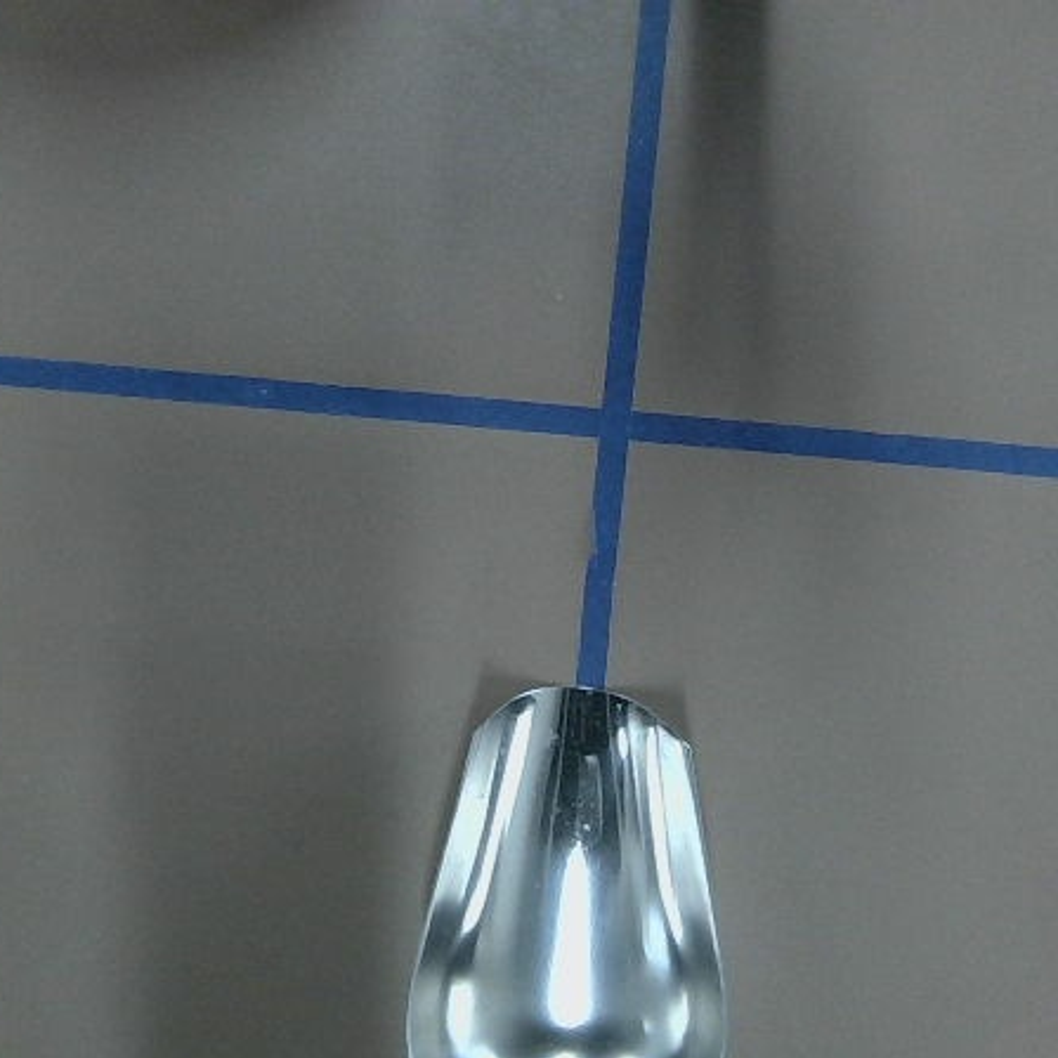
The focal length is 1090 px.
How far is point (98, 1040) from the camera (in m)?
0.371
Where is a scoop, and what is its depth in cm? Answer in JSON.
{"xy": [565, 1014], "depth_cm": 33.8}
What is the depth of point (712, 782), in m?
0.371
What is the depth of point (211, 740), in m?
0.370
